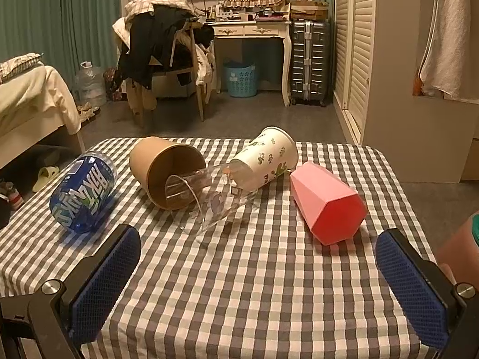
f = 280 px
Tell me if the pink faceted cup at (326, 204) would slide into a 10 centimetres opening without touching the sides. Yes or no? yes
For the white floral paper cup at (266, 154) and the pink faceted cup at (326, 204), which is farther from the camera? white floral paper cup
Depth of the blue labelled cup at (84, 193) from the viewer in cm? Digits only. 29.1
